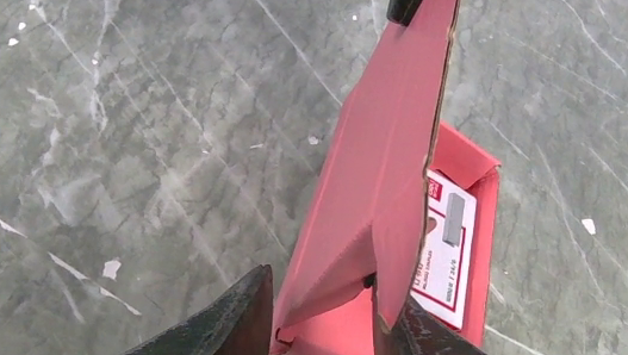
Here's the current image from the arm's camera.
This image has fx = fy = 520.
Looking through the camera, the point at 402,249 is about 0.09 meters away.
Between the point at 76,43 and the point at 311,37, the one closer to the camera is the point at 76,43.
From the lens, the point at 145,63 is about 0.26 meters away.
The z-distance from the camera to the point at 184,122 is 0.25 meters.
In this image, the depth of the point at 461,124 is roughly 0.29 meters.
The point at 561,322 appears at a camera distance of 0.24 meters.
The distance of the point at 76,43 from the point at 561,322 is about 0.27 meters.
